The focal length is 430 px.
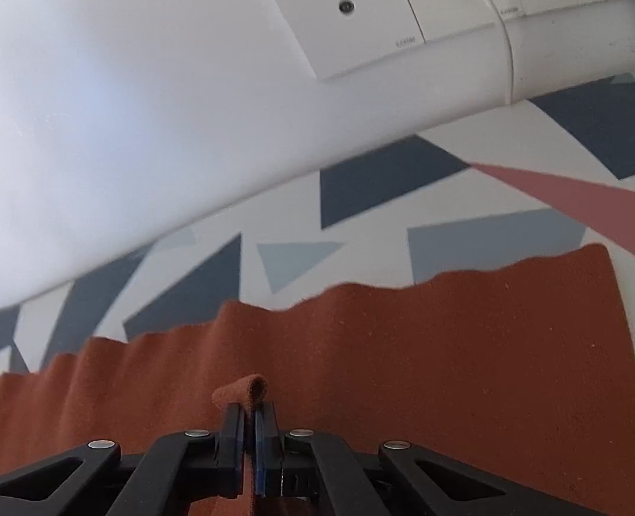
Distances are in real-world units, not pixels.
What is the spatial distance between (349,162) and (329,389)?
197 mm

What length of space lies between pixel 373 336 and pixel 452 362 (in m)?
0.041

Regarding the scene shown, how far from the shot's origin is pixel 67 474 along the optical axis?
68 millimetres

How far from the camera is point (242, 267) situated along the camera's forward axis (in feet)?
0.975

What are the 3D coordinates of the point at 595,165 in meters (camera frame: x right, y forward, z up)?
(0.175, 0.232, 0.062)

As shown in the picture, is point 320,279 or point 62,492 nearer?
point 62,492

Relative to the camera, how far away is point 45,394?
0.274 m

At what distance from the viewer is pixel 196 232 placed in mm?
358

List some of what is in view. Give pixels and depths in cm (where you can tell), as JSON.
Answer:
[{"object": "pink triangle", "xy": [581, 198], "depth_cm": 21.9}, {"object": "garment", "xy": [446, 369], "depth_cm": 17.5}, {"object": "white cable", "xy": [498, 16]}]

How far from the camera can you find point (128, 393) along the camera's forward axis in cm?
24.2

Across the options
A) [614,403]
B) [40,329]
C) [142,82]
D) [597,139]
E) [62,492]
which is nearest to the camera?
[62,492]

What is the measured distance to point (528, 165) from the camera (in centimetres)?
25.5

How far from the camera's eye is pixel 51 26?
258 mm

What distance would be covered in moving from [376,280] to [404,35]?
0.601 feet

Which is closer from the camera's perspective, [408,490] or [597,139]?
[408,490]

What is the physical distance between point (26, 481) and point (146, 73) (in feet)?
1.009

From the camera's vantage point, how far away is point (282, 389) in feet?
0.662

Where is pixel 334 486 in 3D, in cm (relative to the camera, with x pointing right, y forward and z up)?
(0.4, 7.1, -4.0)
